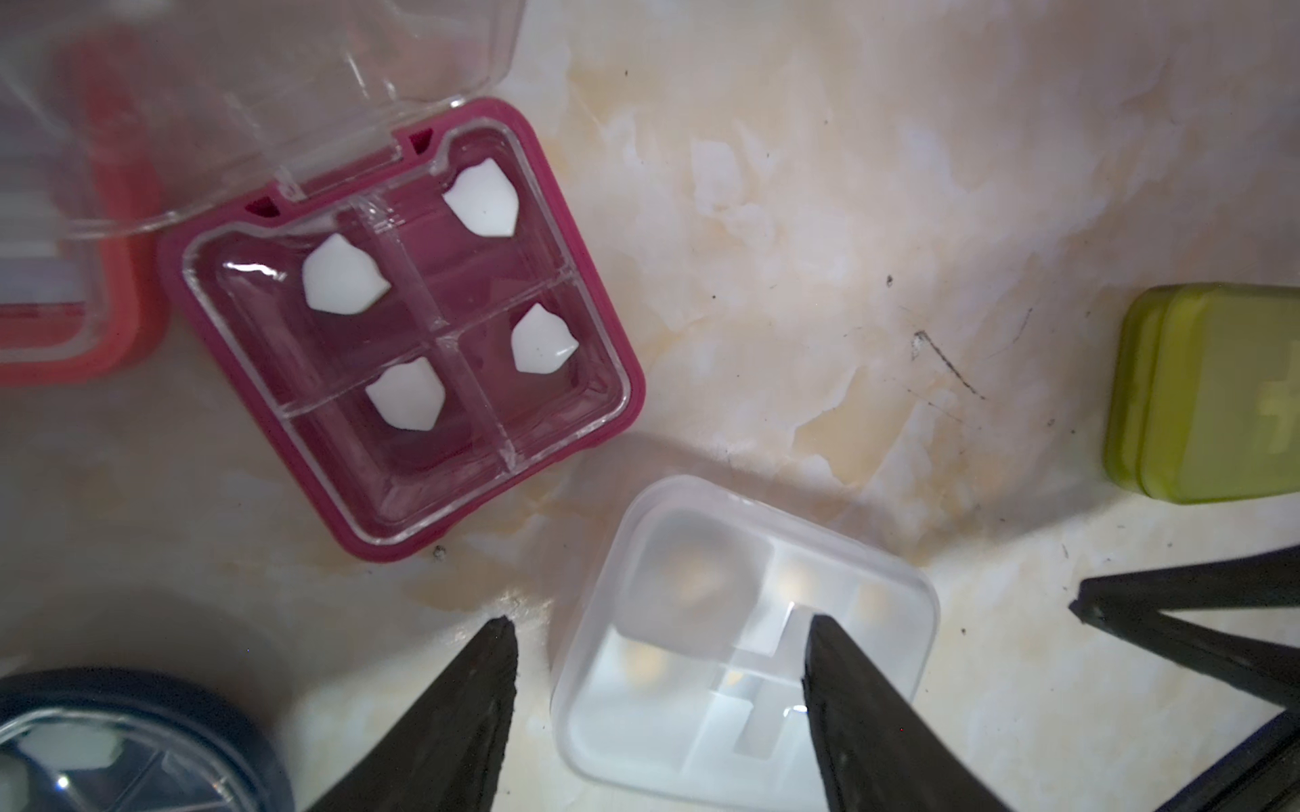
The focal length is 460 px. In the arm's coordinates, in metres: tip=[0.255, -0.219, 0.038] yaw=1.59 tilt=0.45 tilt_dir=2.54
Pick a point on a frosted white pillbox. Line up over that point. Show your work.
Frosted white pillbox: pixel (739, 633)
Spot straight below the gripper: (643, 627)
Offset right in the image ~ 0.024 m
Offset up in the image ~ -0.005 m
Image right, in the arm's axes = (cos(yaw), sin(yaw)) = (cos(1.59), sin(1.59)) = (-0.019, 1.000)
Image up, in the arm's axes = (-sin(yaw), cos(yaw)) = (-1.000, -0.019)
Move = offset right * image right + offset up * image up = 0.024 * (-0.019, 1.000) + (-0.005) * (-1.000, -0.019) = (0.005, 0.024) m
Target = tip + move = (0.255, -0.219) + (0.005, 0.024) = (0.260, -0.195) m
Length of the move = sqrt(0.005**2 + 0.024**2) = 0.025 m
Lined up before the move (within 0.02 m)? 0.025 >= 0.02, so no
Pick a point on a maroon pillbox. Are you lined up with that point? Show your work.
Maroon pillbox: pixel (407, 331)
Spot straight below the gripper: (643, 627)
Offset right in the image ~ -0.046 m
Offset up in the image ~ 0.063 m
Image right, in the arm's axes = (cos(yaw), sin(yaw)) = (cos(1.59), sin(1.59)) = (-0.019, 1.000)
Image up, in the arm's axes = (-sin(yaw), cos(yaw)) = (-1.000, -0.019)
Move = offset right * image right + offset up * image up = -0.046 * (-0.019, 1.000) + 0.063 * (-1.000, -0.019) = (-0.062, -0.047) m
Target = tip + move = (0.255, -0.219) + (-0.062, -0.047) = (0.193, -0.266) m
Length of the move = sqrt((-0.062)**2 + (-0.047)**2) = 0.078 m
Lined up (within 0.02 m)? 0.078 >= 0.02, so no
